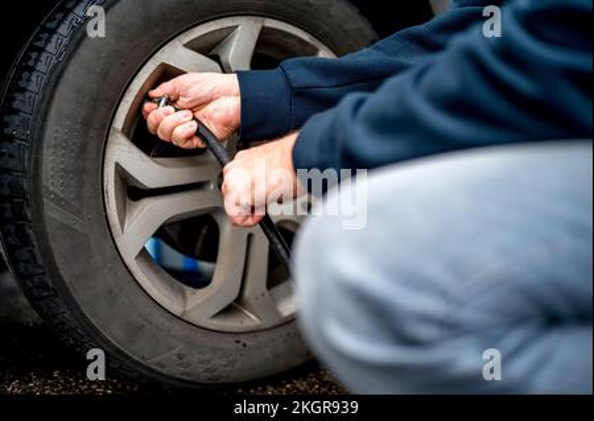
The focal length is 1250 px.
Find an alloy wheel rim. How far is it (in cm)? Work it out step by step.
Position in the image: (198, 185)
Edges: (198, 325), (201, 24)
Size in the image = √((201 - 198)² + (325 - 24)²) = 301 px
Physical size ≈ 45.0 cm
Depth = focal length × physical size / size in the image = 1250 × 45.0 / 301 = 186.9 cm
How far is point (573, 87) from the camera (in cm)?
127.2
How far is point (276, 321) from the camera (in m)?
1.97
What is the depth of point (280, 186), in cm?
154.3
